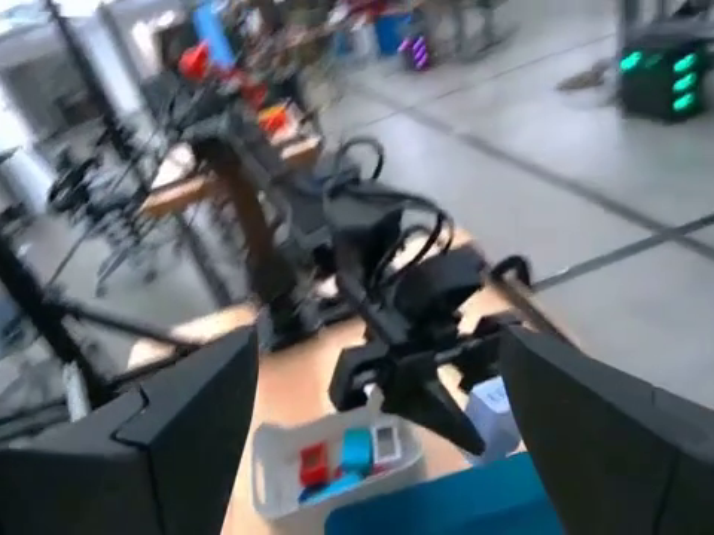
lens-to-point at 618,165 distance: 283.4 cm.
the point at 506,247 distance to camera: 244.4 cm.
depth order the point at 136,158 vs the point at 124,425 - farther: The point at 136,158.
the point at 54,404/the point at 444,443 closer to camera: The point at 444,443.
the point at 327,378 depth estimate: 75.7 cm.
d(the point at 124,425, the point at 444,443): 59.0 cm.
